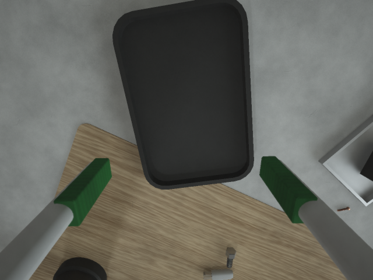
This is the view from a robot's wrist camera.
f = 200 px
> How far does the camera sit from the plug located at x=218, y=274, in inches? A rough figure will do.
Its depth is about 14 in.
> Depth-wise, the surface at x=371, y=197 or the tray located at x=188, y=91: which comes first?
Pretty sure it's the tray located at x=188, y=91.
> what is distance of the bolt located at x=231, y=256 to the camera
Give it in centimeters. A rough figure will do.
About 34 cm.
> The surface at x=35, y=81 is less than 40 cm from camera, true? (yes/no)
yes
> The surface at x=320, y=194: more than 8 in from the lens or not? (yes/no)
yes
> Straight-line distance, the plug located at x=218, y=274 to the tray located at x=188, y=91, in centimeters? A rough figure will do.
They're about 32 cm apart.
